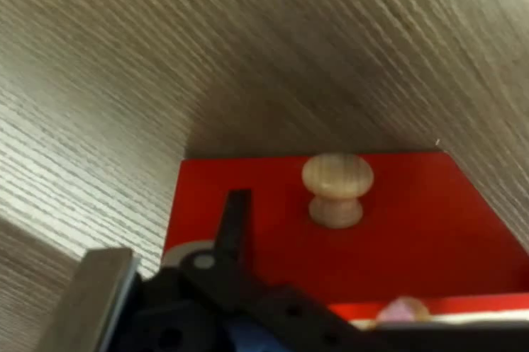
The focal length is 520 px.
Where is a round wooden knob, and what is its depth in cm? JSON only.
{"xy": [337, 174], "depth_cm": 18.6}
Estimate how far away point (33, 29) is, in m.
0.192
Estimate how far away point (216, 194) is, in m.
0.198
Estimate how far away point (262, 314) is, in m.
0.091
